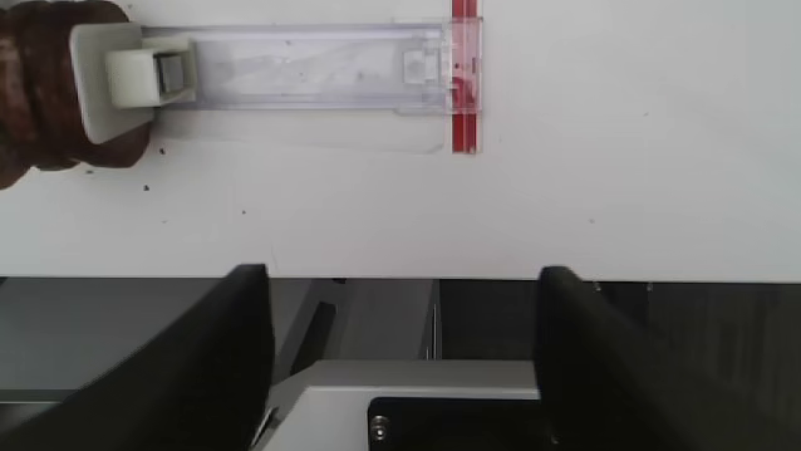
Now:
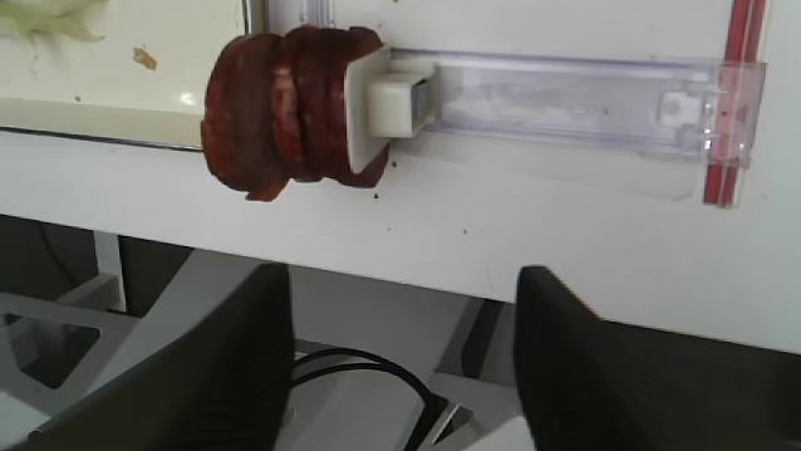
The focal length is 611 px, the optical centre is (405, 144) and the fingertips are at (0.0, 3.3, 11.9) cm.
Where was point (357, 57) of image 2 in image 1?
[87, 23]
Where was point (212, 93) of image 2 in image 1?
out of view
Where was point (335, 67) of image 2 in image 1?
[63, 34]
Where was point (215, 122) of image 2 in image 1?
out of view
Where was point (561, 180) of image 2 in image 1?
[329, 146]
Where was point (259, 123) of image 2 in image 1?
out of view
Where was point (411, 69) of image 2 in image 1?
[162, 44]
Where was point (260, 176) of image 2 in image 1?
out of view
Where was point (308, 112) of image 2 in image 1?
[38, 84]
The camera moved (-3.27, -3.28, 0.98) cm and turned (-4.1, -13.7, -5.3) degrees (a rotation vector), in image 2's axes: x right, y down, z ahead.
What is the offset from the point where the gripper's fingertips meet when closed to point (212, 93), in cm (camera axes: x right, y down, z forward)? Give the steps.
Match in image 1: out of view, so can't triangulate
Depth ~ 19.9 cm
Right of the camera = (x - centre x) * depth / focal length = (212 - 405) * 19.9 / 611 = -6.3 cm
Down from the camera = (y - centre y) * depth / focal length = (93 - 144) * 19.9 / 611 = -1.7 cm
Offset = (right, down, depth) - fingertips = (-6.3, -1.7, 19.9) - (0.0, 3.3, 11.9) = (-6.3, -5.0, 8.0) cm
Would the fingertips close on that exact spot? no
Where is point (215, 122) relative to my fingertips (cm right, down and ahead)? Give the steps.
Match in image 1: out of view, so can't triangulate
Depth ~ 19.8 cm
Right of the camera = (x - centre x) * depth / focal length = (215 - 405) * 19.8 / 611 = -6.2 cm
Down from the camera = (y - centre y) * depth / focal length = (122 - 144) * 19.8 / 611 = -0.7 cm
Offset = (right, down, depth) - fingertips = (-6.2, -0.7, 19.8) - (0.0, 3.3, 11.9) = (-6.2, -4.0, 7.9) cm
Would the fingertips close on that exact spot? no
